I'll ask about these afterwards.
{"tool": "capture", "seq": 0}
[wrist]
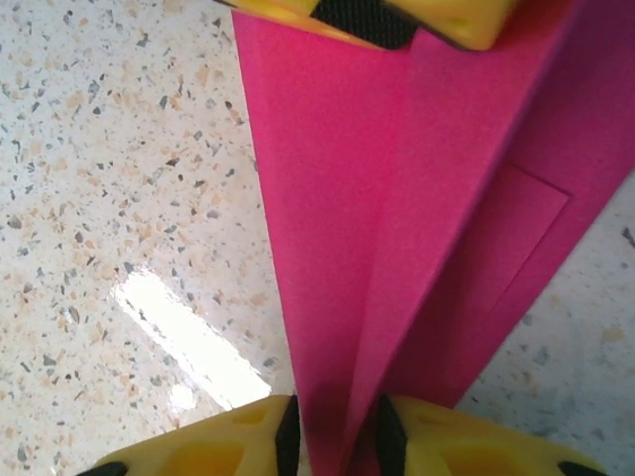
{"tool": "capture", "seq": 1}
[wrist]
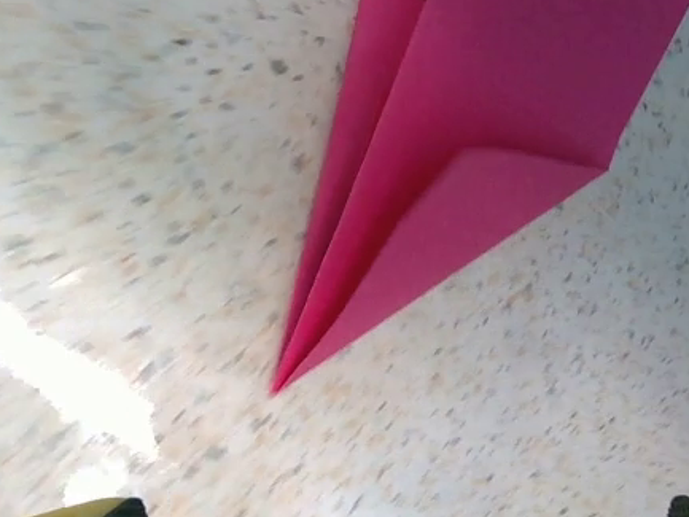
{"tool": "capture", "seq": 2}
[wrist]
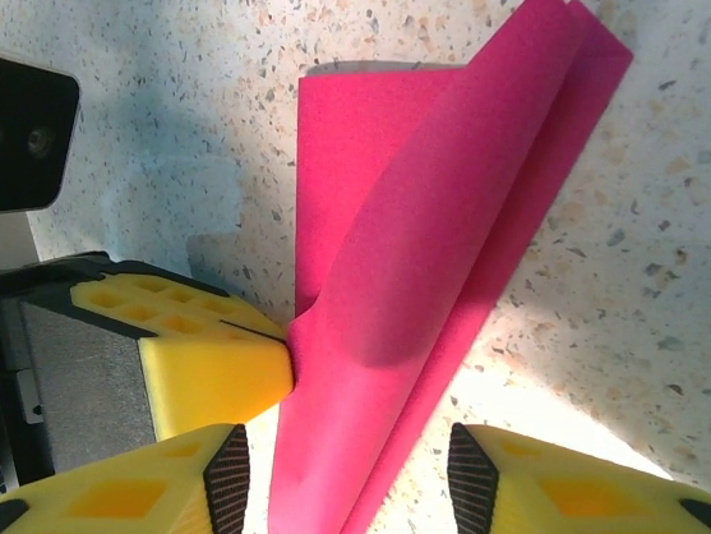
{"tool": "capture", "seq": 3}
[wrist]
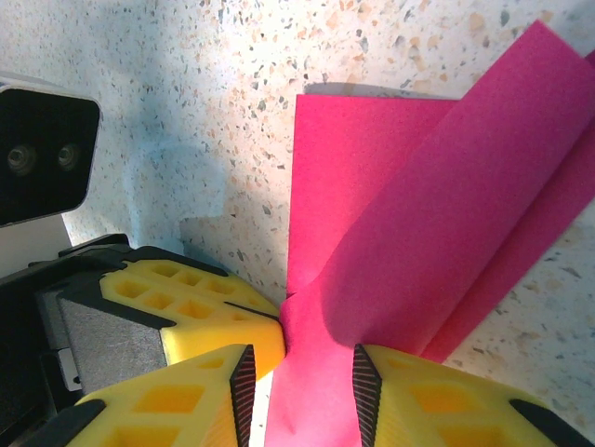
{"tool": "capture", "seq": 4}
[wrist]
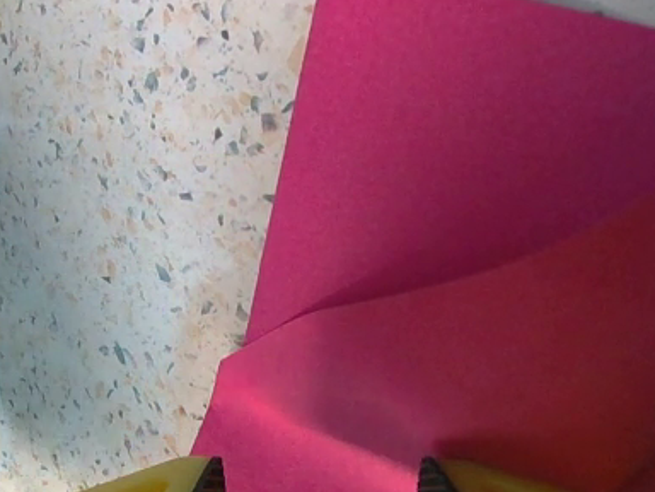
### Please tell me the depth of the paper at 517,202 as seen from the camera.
Roughly 7.5 cm from the viewpoint.

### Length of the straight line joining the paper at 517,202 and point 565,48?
Around 1.7 cm.

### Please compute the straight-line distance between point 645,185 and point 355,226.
approx 3.7 cm

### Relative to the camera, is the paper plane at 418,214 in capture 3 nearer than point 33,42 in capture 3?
Yes

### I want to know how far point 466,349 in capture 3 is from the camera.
8.9 cm or so.

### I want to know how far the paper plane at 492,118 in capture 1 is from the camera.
Somewhere near 17.5 cm.

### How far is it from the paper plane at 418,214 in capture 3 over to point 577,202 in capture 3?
I'd say 3.0 cm.

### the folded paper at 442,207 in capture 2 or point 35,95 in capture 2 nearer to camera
Pretty sure it's the folded paper at 442,207 in capture 2.

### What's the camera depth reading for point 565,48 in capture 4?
Point 565,48 in capture 4 sits about 6.9 cm away.

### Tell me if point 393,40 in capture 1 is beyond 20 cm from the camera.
No

